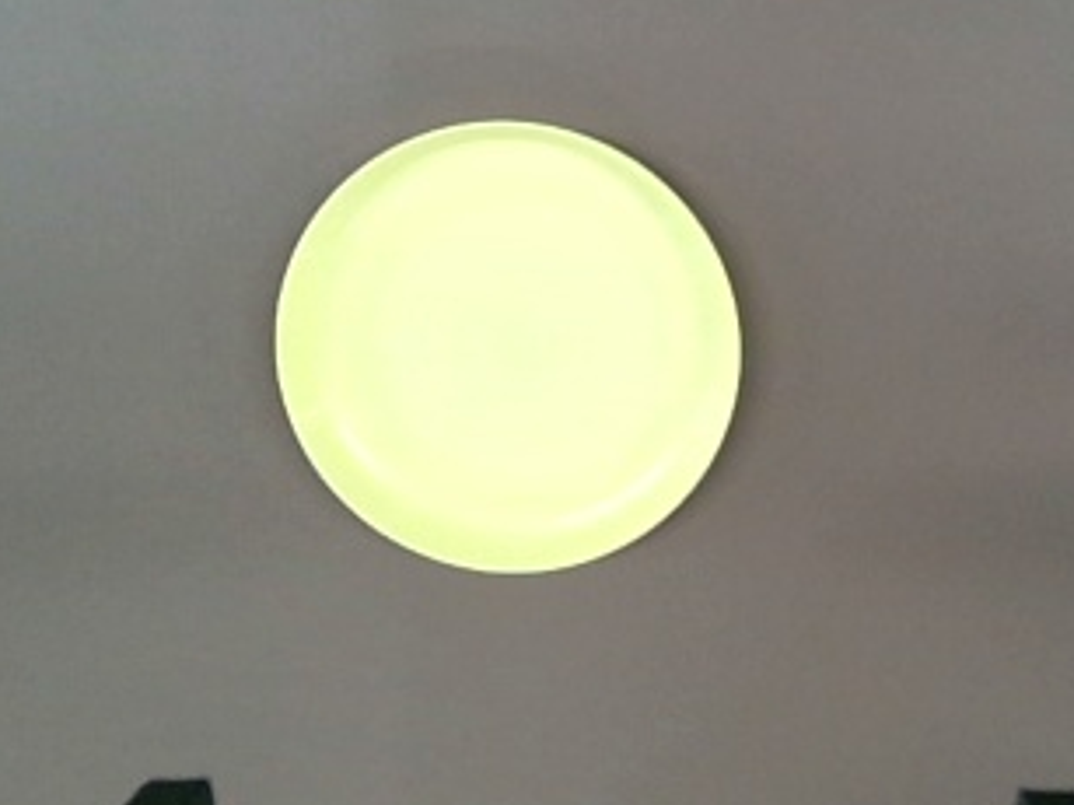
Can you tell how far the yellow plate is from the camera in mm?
554 mm
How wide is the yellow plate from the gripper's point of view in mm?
189 mm
